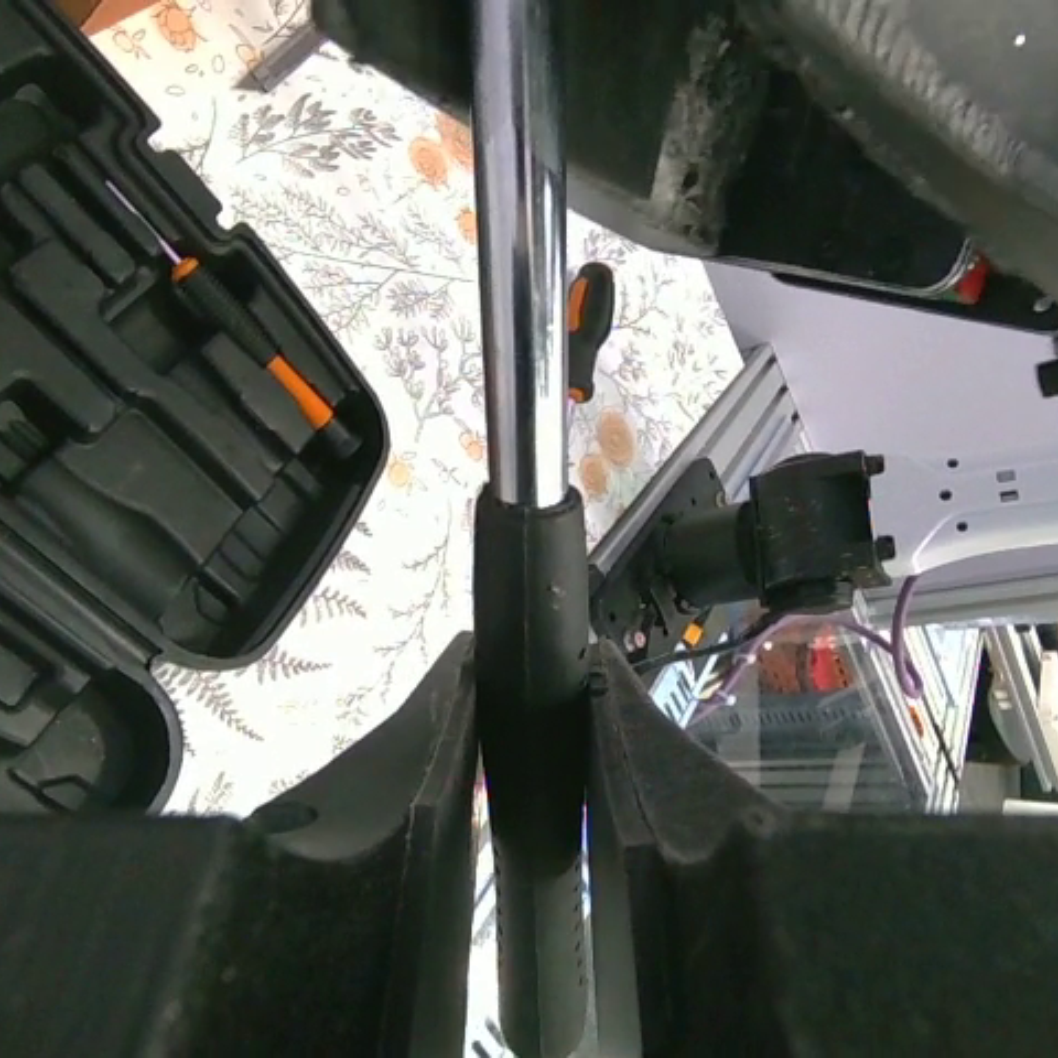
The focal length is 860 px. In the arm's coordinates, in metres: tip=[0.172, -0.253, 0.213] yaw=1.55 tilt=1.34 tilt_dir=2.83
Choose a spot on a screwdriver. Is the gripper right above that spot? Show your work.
Screwdriver: at (596, 287)
Going straight down, the gripper lands at: (66, 728)
Gap right in the picture ≈ 0.252 m
Gap up in the picture ≈ 0.286 m
Picture right, in the arm's axes = (cos(yaw), sin(yaw)) = (cos(1.55), sin(1.55)) = (0.021, 1.000)
Picture up, in the arm's axes = (-sin(yaw), cos(yaw)) = (-1.000, 0.021)
Move = gap right × picture right + gap up × picture up = 0.252 × (0.021, 1.000) + 0.286 × (-1.000, 0.021) = (-0.281, 0.258) m
Goal = tip + move = (0.172, -0.253) + (-0.281, 0.258) = (-0.109, 0.005) m
Distance to move = √((-0.281)² + 0.258²) = 0.381 m
Lined up (within 0.02 m)? 0.381 ≥ 0.02, so no
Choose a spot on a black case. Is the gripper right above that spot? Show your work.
Black case: at (95, 497)
Going straight down, the gripper lands at: (66, 728)
Gap right in the picture ≈ -0.006 m (measured parallel to the ground, though from here the point appears right of the landing spot)
Gap up in the picture ≈ 0.074 m
Picture right, in the arm's axes = (cos(yaw), sin(yaw)) = (cos(1.55), sin(1.55)) = (0.021, 1.000)
Picture up, in the arm's axes = (-sin(yaw), cos(yaw)) = (-1.000, 0.021)
Move = gap right × picture right + gap up × picture up = -0.006 × (0.021, 1.000) + 0.074 × (-1.000, 0.021) = (-0.074, -0.004) m
Goal = tip + move = (0.172, -0.253) + (-0.074, -0.004) = (0.098, -0.257) m
Distance to move = √((-0.074)² + (-0.004)²) = 0.074 m
Lined up (within 0.02 m)? 0.074 ≥ 0.02, so no
